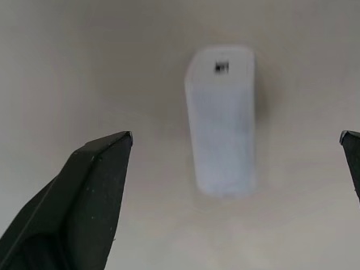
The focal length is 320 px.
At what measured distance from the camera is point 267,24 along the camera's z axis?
0.373 ft

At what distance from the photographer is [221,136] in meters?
0.123

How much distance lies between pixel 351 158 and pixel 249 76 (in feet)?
0.147

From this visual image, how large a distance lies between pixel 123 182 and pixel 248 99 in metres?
0.053

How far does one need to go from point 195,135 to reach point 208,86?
22 mm

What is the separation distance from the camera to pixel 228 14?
114 mm

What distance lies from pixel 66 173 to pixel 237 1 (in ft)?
0.268

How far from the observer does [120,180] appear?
0.313 feet

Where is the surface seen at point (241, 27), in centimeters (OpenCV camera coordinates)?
(2.3, -4.0, 11.6)

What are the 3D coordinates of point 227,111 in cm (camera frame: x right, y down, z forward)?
(1.8, -0.9, 11.6)

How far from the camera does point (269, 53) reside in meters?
0.120

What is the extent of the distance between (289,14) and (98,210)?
91mm

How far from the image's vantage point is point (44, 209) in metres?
0.066

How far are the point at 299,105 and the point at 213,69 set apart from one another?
0.134 feet

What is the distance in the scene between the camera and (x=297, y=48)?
0.117 meters

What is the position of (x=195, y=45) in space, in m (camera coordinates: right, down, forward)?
(0.006, -0.035, 0.123)

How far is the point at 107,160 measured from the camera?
0.277 feet

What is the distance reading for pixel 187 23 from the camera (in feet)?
0.390
